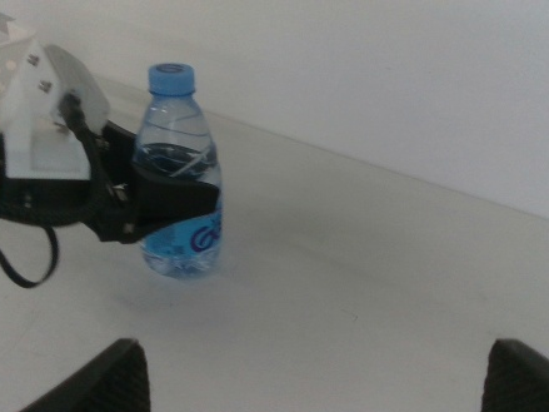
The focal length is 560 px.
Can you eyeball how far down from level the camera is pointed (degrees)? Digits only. 35
